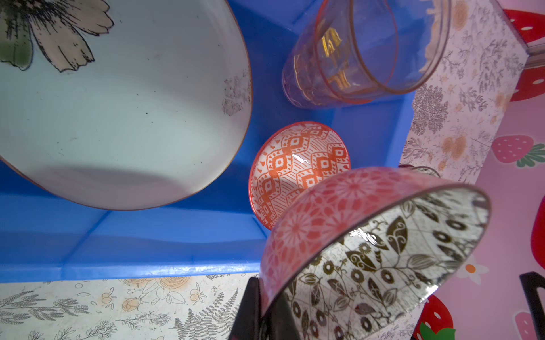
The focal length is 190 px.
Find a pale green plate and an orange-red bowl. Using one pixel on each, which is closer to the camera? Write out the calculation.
Pale green plate: at (117, 117), depth ≈ 16.2 cm
Orange-red bowl: at (298, 167), depth ≈ 21.3 cm
Comparison: 16.2 < 21.3
Closer: pale green plate
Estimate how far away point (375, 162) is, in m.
0.201
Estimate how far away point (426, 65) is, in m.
0.137
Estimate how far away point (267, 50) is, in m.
0.217
